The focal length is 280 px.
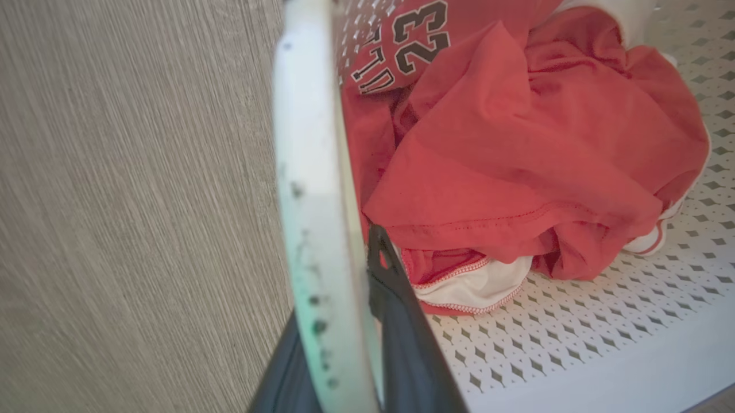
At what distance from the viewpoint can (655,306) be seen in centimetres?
16.5

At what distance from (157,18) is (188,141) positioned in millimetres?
75

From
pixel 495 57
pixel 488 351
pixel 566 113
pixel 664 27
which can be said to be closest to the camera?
pixel 495 57

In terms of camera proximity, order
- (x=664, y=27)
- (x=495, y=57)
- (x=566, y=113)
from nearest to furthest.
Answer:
(x=495, y=57), (x=566, y=113), (x=664, y=27)

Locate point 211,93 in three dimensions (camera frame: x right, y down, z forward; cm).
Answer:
(-10.1, -6.7, 18.0)

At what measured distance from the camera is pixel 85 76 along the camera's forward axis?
0.163 metres

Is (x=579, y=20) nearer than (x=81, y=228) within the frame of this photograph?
Yes

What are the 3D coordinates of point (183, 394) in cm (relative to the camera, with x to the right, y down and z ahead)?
(-15.3, 16.7, 22.4)

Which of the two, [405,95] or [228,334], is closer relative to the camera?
[405,95]

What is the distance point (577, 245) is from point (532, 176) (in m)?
0.068

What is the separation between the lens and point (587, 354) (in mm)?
150

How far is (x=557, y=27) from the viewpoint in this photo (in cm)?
15.8

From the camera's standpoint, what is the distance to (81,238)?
18.3 cm

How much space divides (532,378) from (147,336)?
0.868ft

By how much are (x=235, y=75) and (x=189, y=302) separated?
0.169 metres

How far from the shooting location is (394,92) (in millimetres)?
167

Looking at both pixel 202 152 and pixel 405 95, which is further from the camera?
pixel 202 152

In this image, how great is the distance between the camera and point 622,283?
183mm

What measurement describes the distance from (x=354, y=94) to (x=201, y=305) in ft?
0.629

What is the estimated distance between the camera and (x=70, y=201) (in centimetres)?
17.7

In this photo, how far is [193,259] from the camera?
20.1 centimetres

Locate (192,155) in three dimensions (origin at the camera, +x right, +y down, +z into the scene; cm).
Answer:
(-11.6, -2.7, 18.5)

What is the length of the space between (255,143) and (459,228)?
0.145m
